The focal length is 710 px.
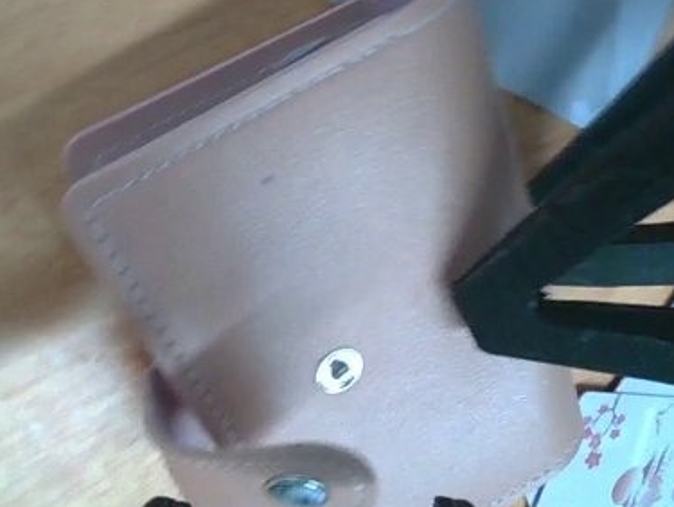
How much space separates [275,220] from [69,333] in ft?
0.139

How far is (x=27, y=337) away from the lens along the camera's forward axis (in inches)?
4.55

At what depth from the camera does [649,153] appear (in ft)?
0.314

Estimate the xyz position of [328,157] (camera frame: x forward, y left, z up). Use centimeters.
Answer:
(11.0, 0.2, 1.5)

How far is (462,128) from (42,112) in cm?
6.7

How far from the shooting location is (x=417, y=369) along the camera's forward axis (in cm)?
13.2

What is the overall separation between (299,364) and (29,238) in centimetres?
4.9

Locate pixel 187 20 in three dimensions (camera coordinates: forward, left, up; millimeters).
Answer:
(113, 24, 37)

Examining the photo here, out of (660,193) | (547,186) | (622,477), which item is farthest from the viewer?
(622,477)

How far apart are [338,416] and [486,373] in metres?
0.031

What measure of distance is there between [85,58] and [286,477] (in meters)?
0.072

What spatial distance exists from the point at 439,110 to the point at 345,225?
0.024m

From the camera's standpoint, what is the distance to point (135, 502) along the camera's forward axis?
0.134 m

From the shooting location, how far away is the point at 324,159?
11.0 cm

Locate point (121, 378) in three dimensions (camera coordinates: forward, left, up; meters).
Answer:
(0.126, 0.039, -0.023)

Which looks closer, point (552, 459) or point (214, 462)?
point (214, 462)

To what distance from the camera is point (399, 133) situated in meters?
0.114

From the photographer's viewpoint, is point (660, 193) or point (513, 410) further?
point (513, 410)

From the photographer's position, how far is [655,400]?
0.200 m

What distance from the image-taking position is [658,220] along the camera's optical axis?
18.0cm

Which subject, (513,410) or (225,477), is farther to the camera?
(513,410)

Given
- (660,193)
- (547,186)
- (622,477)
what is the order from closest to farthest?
(660,193), (547,186), (622,477)

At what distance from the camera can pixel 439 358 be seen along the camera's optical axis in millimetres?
133
